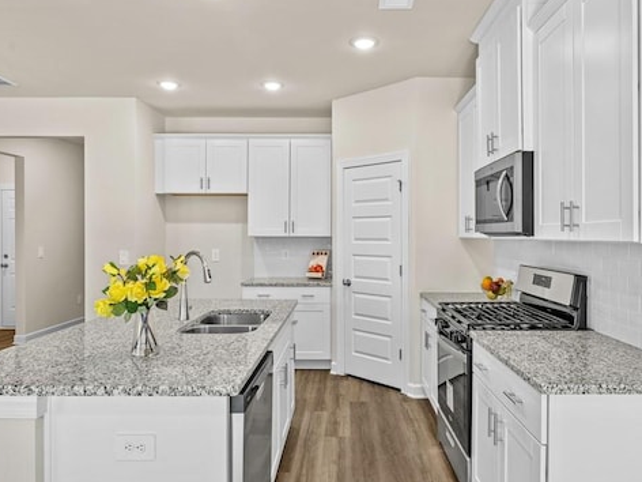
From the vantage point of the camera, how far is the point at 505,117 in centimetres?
259

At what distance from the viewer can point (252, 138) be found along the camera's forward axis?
5.36 meters

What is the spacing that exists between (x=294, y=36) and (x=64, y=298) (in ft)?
17.6

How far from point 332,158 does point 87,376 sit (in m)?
3.48

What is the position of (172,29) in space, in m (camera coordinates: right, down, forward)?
(-0.94, -1.34, 3.28)

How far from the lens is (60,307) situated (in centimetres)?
700

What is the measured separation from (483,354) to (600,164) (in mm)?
977

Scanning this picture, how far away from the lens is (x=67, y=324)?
23.4 feet

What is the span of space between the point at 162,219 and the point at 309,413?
2.90 m

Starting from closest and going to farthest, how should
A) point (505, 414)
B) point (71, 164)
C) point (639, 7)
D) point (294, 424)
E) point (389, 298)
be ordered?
point (639, 7) → point (505, 414) → point (294, 424) → point (389, 298) → point (71, 164)

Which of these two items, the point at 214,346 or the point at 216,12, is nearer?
the point at 214,346

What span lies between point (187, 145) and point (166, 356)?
3.76 m

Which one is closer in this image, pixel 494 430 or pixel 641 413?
pixel 641 413

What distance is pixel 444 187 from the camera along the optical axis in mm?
4215

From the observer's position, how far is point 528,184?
7.79 feet

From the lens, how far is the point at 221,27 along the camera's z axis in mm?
3244

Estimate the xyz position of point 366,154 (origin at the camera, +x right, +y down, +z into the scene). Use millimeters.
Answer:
(417, -785, 4598)

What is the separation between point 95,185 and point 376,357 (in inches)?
124

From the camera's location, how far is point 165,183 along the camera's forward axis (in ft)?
18.0

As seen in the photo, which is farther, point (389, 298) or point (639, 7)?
point (389, 298)

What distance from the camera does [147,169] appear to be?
17.3 feet

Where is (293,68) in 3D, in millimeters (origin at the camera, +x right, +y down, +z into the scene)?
(-217, -1361, 4025)

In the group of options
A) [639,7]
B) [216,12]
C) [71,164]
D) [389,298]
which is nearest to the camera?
[639,7]
